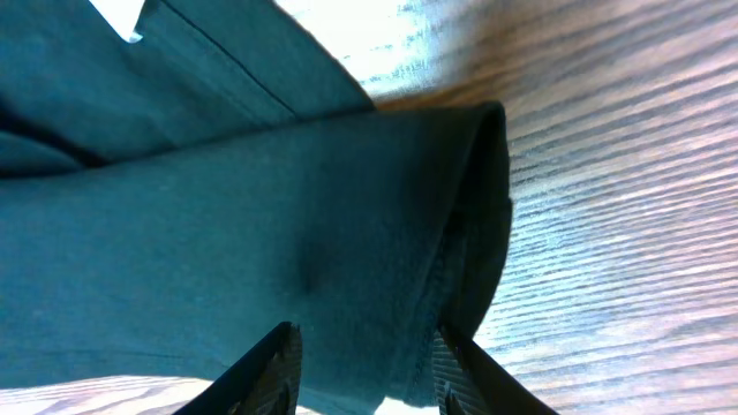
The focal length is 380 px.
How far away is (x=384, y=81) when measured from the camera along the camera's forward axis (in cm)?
9.7

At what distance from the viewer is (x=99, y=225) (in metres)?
0.130

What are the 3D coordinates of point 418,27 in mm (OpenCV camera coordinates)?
(13, -43, 89)

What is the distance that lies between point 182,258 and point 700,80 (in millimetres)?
156

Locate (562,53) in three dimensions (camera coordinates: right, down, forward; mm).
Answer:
(46, -36, 87)

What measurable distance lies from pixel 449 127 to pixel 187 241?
9.4 centimetres

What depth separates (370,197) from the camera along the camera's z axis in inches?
4.17

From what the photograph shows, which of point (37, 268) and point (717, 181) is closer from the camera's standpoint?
point (717, 181)

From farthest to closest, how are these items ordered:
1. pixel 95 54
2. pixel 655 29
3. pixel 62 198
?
1. pixel 62 198
2. pixel 95 54
3. pixel 655 29

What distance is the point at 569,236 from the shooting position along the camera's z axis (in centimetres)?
10.9

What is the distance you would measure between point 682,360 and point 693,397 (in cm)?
2.0

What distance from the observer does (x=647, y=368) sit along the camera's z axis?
12.8 centimetres

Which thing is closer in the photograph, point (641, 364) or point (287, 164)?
point (287, 164)

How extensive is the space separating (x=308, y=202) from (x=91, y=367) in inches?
5.99

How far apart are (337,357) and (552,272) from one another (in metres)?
0.078

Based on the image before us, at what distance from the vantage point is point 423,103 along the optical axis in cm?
9.8

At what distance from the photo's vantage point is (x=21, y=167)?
0.420 feet

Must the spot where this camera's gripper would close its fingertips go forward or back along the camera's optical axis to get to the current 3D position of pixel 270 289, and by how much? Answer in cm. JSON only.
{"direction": "forward", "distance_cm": 3.6}

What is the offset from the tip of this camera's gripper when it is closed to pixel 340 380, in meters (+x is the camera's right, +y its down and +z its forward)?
(-0.009, 0.030, 0.043)

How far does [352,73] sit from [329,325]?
0.272ft

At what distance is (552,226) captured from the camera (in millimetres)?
109

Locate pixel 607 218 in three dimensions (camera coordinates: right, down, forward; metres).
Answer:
(0.068, 0.004, 0.105)

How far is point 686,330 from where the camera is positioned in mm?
118

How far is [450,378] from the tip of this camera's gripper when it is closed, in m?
0.023

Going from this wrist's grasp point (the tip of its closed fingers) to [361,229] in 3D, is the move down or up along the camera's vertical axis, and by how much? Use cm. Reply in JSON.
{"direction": "up", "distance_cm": 2.8}

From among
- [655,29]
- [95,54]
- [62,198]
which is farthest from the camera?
[62,198]

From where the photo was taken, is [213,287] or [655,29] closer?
[655,29]
